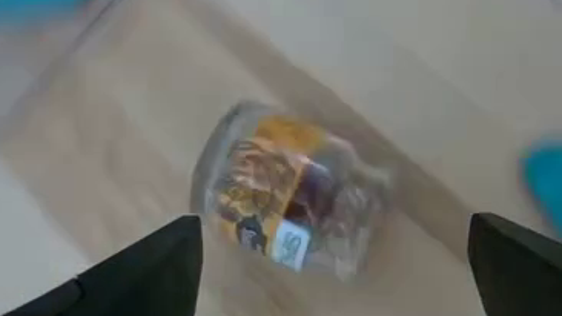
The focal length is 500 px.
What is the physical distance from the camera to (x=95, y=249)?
0.19m

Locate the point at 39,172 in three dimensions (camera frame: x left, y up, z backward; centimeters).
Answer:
(9.3, -0.6, -19.5)

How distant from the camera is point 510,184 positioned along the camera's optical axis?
16.1 centimetres

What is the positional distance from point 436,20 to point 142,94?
11.2 cm

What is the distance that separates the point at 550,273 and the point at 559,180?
0.09 meters

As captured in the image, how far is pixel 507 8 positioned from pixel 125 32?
0.14 meters

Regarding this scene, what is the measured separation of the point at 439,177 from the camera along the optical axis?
166 millimetres

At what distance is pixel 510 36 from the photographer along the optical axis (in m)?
0.17

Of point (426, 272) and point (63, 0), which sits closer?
point (426, 272)

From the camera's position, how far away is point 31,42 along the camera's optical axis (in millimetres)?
204

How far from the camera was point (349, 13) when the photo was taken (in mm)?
180

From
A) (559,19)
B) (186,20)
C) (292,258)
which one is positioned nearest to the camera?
(292,258)

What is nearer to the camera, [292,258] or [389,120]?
[292,258]

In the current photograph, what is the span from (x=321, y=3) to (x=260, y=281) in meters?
0.10

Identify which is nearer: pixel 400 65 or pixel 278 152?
pixel 278 152

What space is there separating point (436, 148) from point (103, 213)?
12.3 cm

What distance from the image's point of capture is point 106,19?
19.9cm

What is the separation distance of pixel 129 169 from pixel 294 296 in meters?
0.08

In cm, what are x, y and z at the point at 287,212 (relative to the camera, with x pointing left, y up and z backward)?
(-0.2, -1.5, -13.9)

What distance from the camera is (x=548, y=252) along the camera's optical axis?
0.08 m

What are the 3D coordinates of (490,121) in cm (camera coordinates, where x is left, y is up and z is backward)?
(-7.1, 1.2, -16.5)

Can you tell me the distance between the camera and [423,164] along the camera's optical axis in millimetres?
167

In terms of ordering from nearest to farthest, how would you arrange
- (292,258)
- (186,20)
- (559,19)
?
(292,258) < (559,19) < (186,20)
